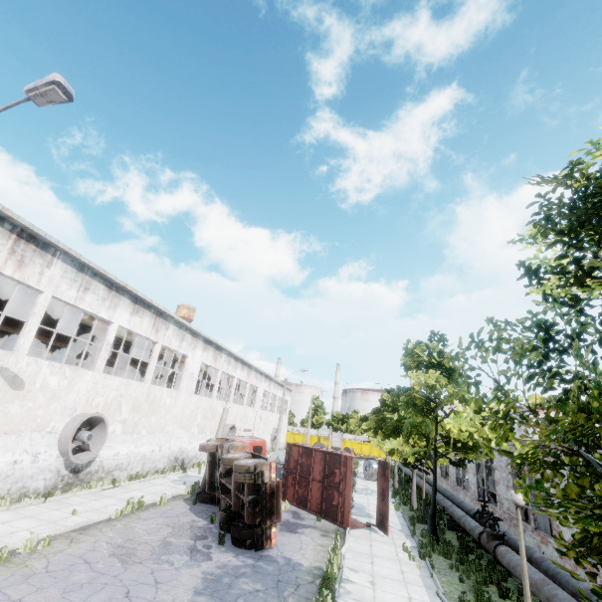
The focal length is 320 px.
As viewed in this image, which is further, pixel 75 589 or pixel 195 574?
pixel 195 574

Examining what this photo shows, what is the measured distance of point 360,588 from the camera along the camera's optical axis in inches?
377

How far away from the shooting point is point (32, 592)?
7.10 meters

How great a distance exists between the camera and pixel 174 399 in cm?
2255

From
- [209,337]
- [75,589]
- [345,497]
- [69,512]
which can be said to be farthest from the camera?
[209,337]

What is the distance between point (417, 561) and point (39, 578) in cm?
1225

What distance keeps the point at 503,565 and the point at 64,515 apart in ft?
51.2

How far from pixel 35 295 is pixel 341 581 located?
17.8 m

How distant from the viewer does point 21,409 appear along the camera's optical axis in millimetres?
12379

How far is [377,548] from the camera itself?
1315 centimetres

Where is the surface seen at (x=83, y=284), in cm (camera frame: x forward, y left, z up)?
(1483, 1033, 77)

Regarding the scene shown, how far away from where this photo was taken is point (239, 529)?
37.1ft

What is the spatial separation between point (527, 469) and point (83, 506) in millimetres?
20543

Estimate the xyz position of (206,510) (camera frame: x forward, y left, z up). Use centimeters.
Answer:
(1483, 444, -983)

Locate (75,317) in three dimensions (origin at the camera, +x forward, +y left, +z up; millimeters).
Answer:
(17682, 12764, -984)

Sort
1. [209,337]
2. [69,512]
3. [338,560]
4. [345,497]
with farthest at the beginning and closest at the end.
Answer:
[209,337] → [345,497] → [69,512] → [338,560]

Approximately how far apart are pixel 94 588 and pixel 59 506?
7.00m

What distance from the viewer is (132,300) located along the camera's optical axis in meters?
18.0

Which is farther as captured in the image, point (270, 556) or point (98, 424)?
point (98, 424)

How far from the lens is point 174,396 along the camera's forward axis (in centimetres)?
2254

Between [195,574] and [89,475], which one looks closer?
[195,574]

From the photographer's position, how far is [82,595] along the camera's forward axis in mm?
7260

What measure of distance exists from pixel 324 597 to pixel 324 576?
83.7 inches
